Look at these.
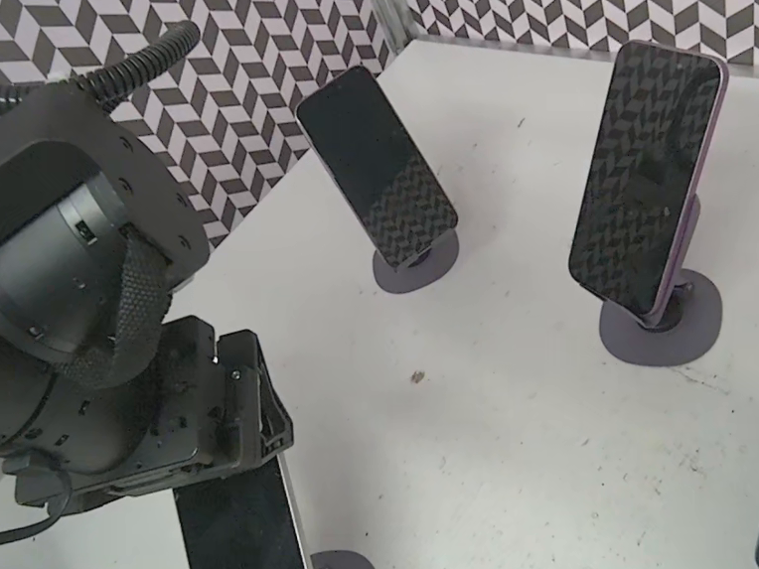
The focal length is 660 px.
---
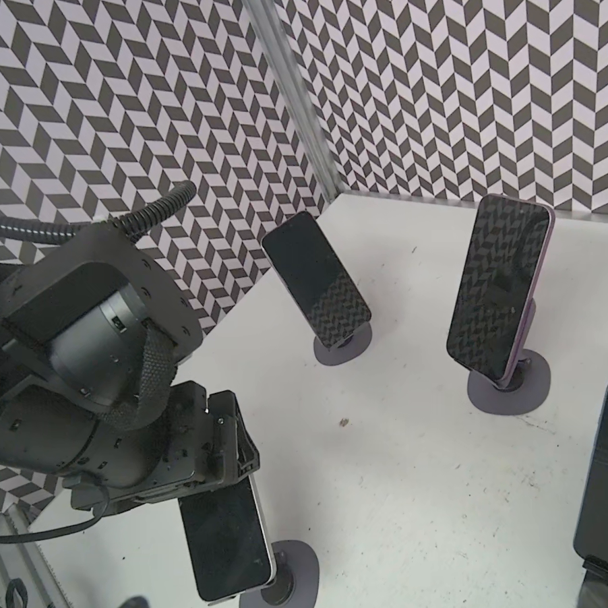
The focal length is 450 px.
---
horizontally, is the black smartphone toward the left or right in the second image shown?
right
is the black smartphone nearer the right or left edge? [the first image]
right
